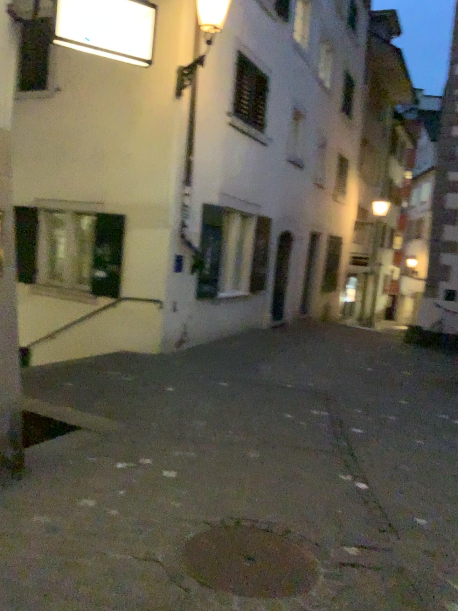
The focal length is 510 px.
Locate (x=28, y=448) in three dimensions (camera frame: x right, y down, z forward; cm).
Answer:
(-158, 118, 403)

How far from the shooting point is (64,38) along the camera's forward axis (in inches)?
141

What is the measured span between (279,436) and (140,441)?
131cm

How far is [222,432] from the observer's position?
478 cm

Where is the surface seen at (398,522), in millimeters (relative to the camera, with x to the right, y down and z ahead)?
(1091, 1434, 3266)

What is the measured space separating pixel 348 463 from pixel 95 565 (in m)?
2.52

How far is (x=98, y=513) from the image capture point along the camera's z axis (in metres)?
2.93

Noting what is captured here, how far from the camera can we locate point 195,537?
2.78 metres

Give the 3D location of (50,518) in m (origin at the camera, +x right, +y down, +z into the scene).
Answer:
(-0.98, 1.21, 2.81)

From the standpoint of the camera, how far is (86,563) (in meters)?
2.38

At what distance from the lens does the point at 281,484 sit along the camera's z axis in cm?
371

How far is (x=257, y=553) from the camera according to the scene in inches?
106

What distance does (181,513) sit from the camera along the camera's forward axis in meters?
3.05

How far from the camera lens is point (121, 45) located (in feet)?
12.3

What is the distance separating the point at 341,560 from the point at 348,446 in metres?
2.03
